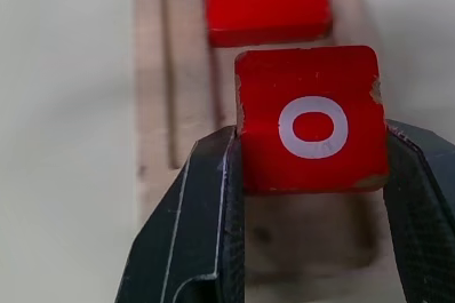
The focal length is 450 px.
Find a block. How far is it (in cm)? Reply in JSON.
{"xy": [311, 127], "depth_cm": 9.1}
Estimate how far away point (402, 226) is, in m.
0.081
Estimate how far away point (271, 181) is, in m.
0.088
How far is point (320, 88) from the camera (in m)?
0.094
